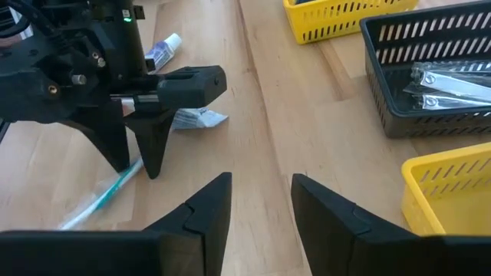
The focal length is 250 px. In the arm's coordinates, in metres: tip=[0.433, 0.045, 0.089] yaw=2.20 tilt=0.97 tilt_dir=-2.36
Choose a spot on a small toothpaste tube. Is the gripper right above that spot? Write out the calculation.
Small toothpaste tube: pixel (163, 50)
Where the gripper would land: (284, 236)
Gap right in the picture ≈ -0.133 m
Gap up in the picture ≈ 0.229 m
Picture right, in the arm's axes = (cos(yaw), sin(yaw)) = (cos(2.20), sin(2.20)) = (-0.589, 0.808)
Picture up, in the arm's axes = (-sin(yaw), cos(yaw)) = (-0.808, -0.589)
Move = gap right * picture right + gap up * picture up = -0.133 * (-0.589, 0.808) + 0.229 * (-0.808, -0.589) = (-0.107, -0.242) m
Goal = tip + move = (0.433, 0.045) + (-0.107, -0.242) = (0.326, -0.197) m
Length of the move = sqrt((-0.107)^2 + (-0.242)^2) = 0.265 m
Lined up (within 0.02 m)? 0.265 >= 0.02, so no
